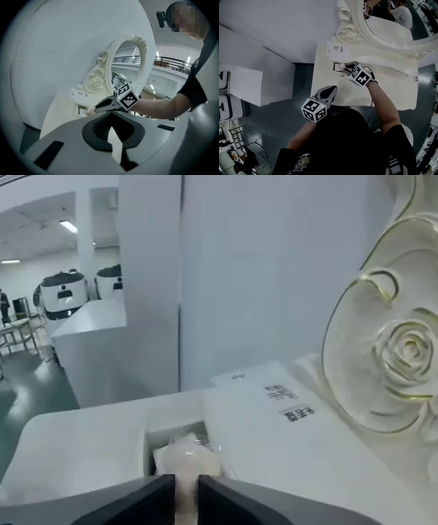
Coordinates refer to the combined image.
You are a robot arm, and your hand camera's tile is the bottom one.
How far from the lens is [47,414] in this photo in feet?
0.714

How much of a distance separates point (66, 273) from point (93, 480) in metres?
2.104

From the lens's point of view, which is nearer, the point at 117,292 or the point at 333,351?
the point at 333,351

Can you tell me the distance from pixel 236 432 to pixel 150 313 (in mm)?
711

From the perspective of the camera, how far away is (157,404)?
0.956 ft

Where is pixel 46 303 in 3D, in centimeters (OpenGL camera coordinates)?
(-162.2, 54.9, -127.0)

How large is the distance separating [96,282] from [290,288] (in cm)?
193.0

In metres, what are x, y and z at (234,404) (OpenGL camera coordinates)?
(0.016, -0.054, -0.174)

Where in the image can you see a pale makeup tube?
[186, 466]

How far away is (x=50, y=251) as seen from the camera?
1.931 metres

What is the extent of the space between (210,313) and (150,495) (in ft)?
1.636

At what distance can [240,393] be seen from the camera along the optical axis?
189 mm

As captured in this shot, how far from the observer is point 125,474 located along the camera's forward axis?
0.168m

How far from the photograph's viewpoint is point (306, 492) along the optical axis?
0.095 m

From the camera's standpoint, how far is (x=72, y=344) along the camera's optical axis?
0.667 meters

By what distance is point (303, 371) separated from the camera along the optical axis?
0.207m

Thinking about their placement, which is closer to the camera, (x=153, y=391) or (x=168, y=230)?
(x=168, y=230)

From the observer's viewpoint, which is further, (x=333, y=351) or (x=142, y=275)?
(x=142, y=275)
